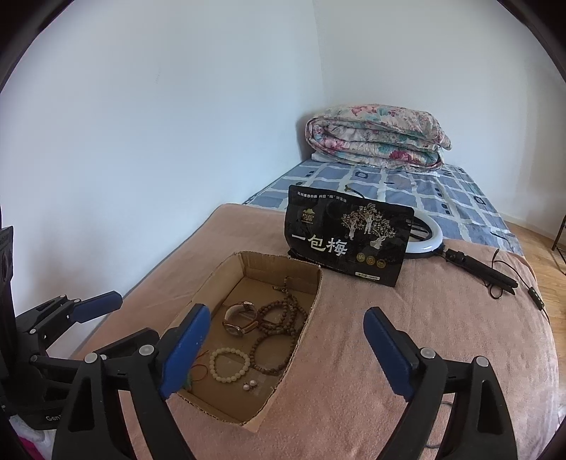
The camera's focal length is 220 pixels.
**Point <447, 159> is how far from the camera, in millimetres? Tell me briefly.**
Maybe 1115 millimeters.

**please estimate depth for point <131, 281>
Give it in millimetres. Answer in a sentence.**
I'd estimate 425 millimeters.

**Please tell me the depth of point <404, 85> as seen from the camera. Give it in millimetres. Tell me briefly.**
Looks like 970 millimeters.

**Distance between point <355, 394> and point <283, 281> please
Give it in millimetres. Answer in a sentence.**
They're about 225 millimeters apart.

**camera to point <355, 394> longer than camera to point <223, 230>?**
No

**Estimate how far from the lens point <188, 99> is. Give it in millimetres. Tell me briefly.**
436 millimeters, roughly.

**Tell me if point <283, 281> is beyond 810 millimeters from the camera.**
No

